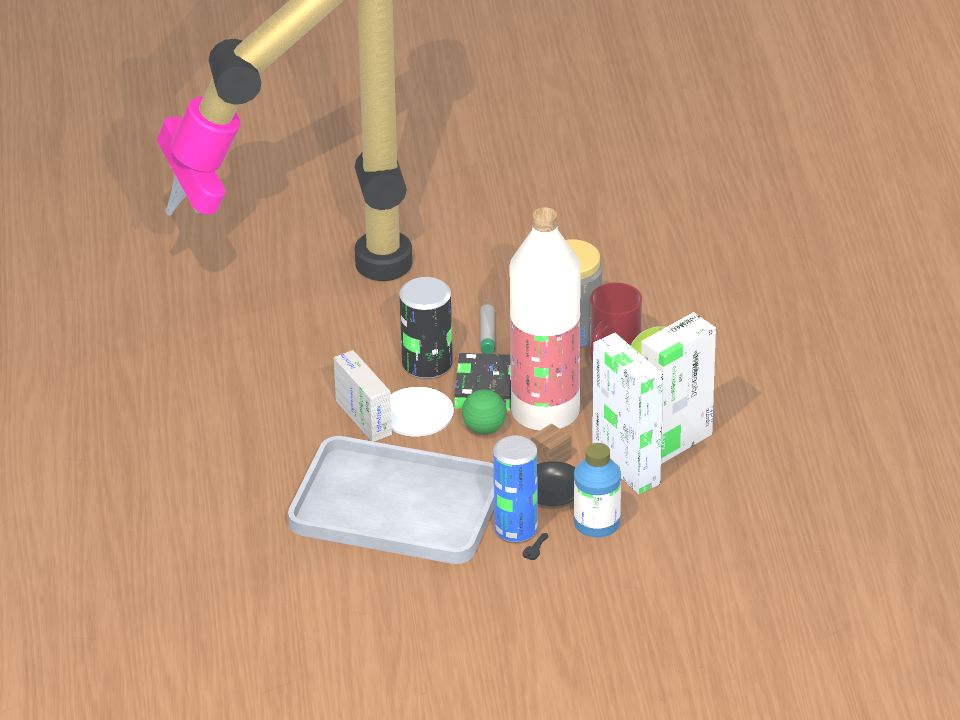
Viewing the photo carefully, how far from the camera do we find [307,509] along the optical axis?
14.576ft

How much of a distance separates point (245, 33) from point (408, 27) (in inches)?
9.44

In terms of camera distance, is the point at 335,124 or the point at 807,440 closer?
the point at 807,440

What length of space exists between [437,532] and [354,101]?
933 mm

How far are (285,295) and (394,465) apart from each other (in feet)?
1.256

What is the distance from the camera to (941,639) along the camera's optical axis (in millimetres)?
4252

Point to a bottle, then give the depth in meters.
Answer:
[597, 493], 4.354 meters

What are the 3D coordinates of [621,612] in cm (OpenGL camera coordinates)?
(17.0, -30.3, -429.6)

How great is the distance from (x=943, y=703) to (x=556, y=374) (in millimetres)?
673

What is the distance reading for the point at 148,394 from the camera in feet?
15.171

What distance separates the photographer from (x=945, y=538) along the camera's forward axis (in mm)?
4390

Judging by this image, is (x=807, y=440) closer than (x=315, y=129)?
Yes

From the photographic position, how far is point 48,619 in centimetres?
430.1

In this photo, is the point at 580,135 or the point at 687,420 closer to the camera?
the point at 687,420

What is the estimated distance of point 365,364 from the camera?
4.548 meters

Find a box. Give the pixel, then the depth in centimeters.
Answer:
(362, 396), 451.8 centimeters

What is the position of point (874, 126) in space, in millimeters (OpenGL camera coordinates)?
(557, 330, -5059)

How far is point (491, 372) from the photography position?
4.608 m

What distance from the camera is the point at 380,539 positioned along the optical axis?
4376 millimetres
